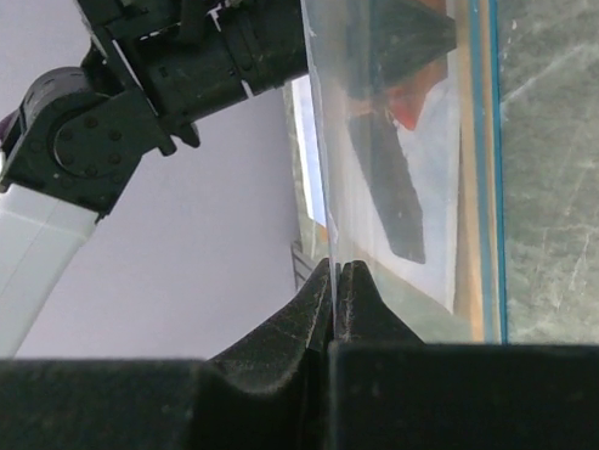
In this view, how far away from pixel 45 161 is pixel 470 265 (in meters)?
0.315

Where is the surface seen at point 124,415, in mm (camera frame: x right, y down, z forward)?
(-10, 11, 33)

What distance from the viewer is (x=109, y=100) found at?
291 mm

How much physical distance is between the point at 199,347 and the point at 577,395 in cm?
80.1

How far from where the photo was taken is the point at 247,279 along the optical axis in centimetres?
79.6

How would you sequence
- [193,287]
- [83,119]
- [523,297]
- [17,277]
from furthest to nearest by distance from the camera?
[193,287] → [523,297] → [17,277] → [83,119]

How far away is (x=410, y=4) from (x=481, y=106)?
0.089 metres

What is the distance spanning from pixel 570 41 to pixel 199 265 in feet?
1.886

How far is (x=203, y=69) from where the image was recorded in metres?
0.309

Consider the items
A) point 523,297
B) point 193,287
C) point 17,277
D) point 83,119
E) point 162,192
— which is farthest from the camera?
point 193,287

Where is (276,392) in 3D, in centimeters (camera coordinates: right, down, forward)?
(-0.2, 1.3, 4.3)

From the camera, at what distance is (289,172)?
30.18 inches

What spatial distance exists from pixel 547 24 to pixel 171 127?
0.238 meters

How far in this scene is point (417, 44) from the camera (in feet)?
1.194

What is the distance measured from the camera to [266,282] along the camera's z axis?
0.812m

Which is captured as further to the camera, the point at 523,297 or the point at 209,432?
the point at 523,297

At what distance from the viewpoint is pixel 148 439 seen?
3.2 centimetres

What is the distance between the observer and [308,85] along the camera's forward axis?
2.061ft

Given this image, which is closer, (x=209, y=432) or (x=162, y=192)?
(x=209, y=432)

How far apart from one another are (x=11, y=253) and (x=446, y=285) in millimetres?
333

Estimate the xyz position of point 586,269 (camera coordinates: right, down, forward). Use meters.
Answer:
(0.187, 0.029, 0.325)

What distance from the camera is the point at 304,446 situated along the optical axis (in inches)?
2.41

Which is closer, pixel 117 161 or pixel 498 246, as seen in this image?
pixel 117 161
